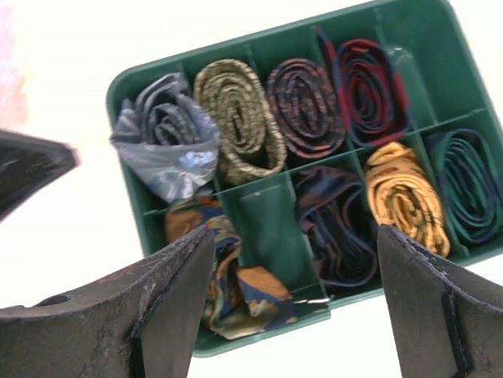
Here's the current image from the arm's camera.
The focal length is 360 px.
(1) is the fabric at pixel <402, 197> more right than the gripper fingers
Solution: yep
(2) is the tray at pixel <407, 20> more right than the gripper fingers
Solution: yep
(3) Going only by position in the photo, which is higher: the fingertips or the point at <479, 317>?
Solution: the fingertips
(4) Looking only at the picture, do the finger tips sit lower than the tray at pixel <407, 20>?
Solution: yep
